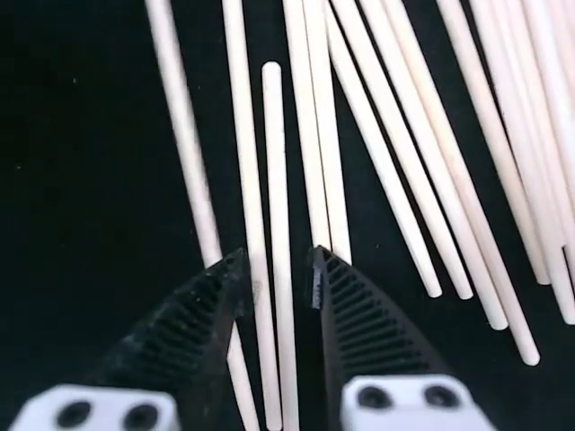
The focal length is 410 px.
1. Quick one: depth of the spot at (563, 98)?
13.4 cm
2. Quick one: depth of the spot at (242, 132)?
13.0 cm
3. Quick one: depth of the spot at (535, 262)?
14.3 cm
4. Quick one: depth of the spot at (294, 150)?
13.3 cm
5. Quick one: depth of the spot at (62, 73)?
12.5 cm
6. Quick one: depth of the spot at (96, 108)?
12.7 cm
